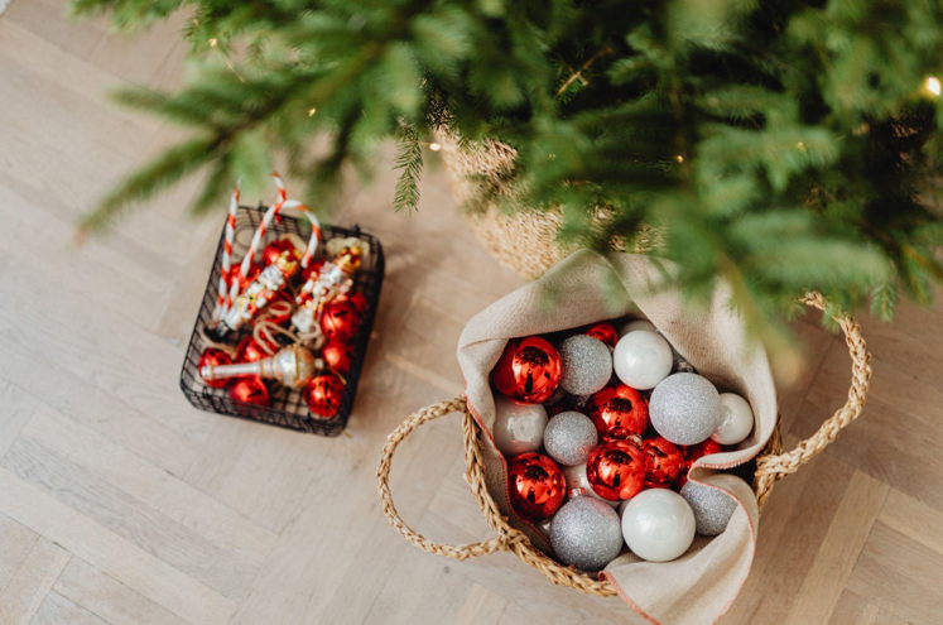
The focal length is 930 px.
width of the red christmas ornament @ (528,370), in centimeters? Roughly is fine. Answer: ~6 centimeters.
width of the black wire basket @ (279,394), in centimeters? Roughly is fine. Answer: ~18 centimeters.
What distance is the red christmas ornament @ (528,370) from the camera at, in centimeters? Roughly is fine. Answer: ~83 centimeters.
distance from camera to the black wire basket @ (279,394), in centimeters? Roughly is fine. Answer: ~99 centimeters.
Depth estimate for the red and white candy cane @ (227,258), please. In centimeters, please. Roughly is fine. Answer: ~95 centimeters.
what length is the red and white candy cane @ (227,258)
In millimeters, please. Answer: ~140 millimeters.
